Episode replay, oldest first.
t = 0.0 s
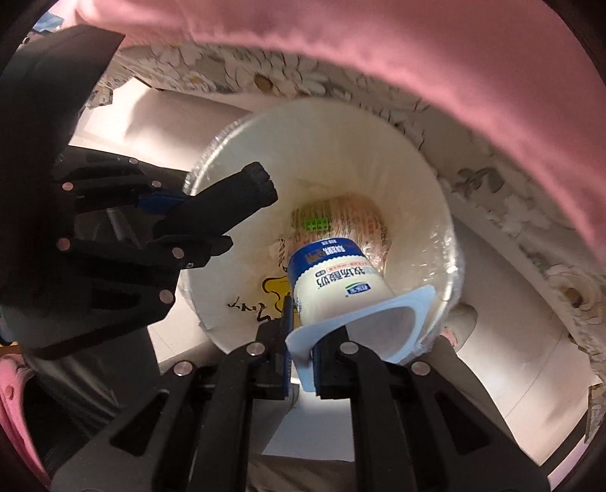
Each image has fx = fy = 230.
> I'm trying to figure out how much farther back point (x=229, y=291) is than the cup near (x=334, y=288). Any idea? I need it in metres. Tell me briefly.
Just about 0.155 metres.
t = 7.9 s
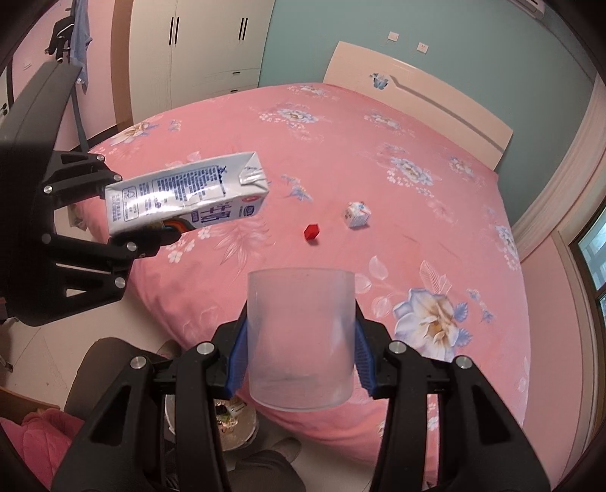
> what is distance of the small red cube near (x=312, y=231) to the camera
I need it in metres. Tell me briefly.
Roughly 0.492 metres from the viewpoint.
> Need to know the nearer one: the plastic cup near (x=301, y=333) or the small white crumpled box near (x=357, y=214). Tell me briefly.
The plastic cup is closest.
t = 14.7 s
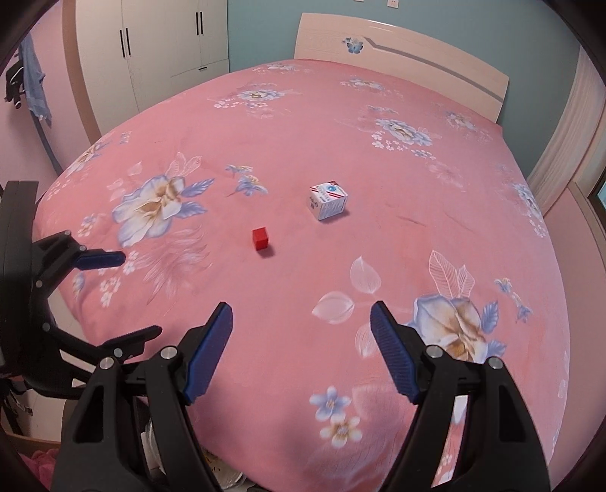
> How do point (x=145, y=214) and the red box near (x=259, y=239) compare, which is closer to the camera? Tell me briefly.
Should be the red box near (x=259, y=239).
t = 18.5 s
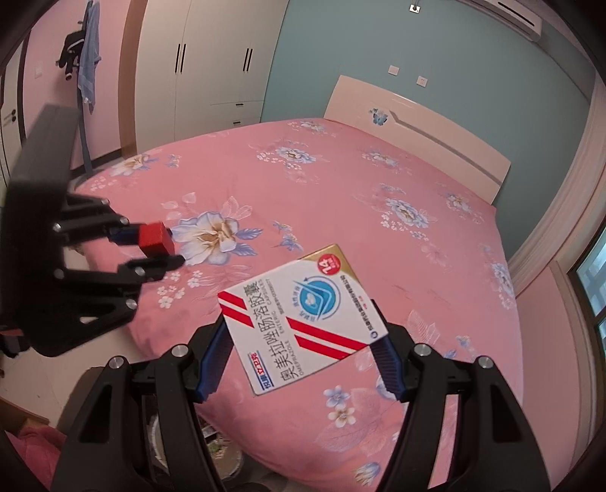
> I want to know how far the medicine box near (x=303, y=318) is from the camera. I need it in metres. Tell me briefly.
About 0.083 metres from the camera.
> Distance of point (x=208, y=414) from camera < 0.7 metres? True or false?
true
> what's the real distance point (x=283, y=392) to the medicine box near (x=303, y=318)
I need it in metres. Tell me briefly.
Just about 0.343 metres.
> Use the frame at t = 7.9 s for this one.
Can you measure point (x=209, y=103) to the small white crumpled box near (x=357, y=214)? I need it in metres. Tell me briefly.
Looks like 0.967 metres.
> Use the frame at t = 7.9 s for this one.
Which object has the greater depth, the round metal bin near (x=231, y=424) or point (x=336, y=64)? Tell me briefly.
Point (x=336, y=64), by depth.
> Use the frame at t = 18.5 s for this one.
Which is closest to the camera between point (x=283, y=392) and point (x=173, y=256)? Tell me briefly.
Closer: point (x=173, y=256)
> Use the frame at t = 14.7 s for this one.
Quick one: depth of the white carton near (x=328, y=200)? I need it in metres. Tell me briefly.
Roughly 0.375 metres from the viewpoint.
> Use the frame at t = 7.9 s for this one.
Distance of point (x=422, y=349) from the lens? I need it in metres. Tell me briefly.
Roughly 0.385 metres.
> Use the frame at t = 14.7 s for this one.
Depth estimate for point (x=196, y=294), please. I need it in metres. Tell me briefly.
Looks like 0.305 metres.
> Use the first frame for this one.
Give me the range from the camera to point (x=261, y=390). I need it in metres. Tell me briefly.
Roughly 0.067 metres.
